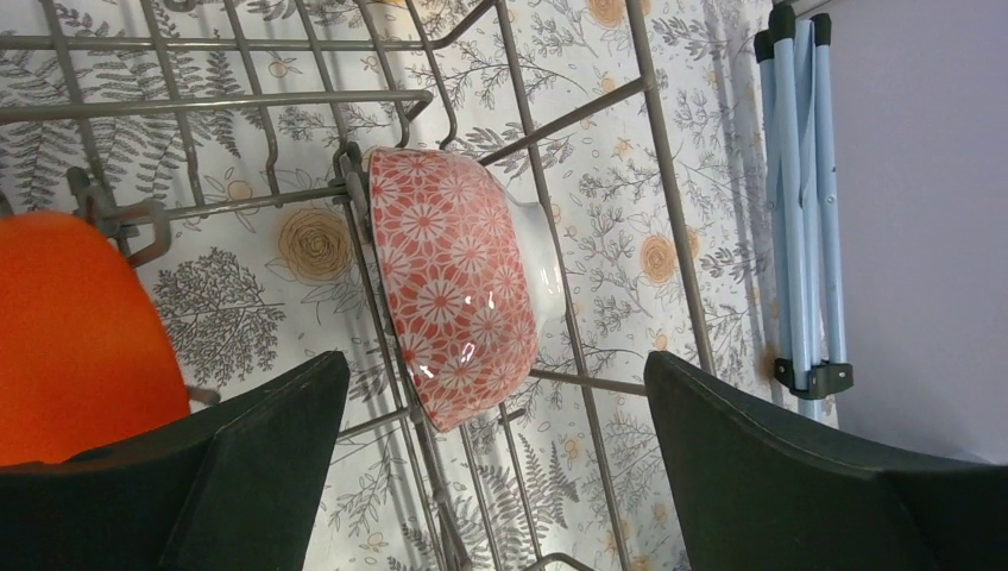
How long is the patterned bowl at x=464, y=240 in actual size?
0.093 m
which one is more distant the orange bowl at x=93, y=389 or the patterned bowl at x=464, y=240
The patterned bowl
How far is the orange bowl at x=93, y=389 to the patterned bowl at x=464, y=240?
0.104 m
